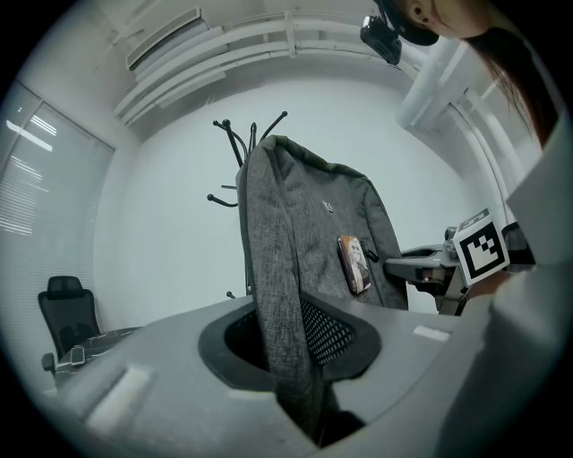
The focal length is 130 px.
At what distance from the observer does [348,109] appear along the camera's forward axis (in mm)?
805

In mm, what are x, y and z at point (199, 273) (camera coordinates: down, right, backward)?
(256, -494, -661)

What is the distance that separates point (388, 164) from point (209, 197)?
38.61 inches

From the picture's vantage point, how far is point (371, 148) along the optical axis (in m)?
0.717

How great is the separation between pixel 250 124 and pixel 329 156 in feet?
2.149

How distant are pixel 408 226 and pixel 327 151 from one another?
0.648 metres

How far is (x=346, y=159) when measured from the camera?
71.5 cm

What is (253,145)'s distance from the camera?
1.601ft

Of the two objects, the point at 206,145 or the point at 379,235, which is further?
the point at 206,145

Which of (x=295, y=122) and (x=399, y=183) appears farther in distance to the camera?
(x=295, y=122)

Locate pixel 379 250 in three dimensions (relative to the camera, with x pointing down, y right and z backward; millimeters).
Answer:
(40, 165, -212)

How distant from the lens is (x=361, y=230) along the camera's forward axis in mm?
223

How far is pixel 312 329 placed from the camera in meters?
0.082

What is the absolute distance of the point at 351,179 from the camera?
0.253 metres

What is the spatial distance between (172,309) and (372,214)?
1.137 m

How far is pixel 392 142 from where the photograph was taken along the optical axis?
2.339ft

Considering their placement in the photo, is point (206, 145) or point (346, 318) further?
point (206, 145)

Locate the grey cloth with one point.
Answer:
(282, 295)
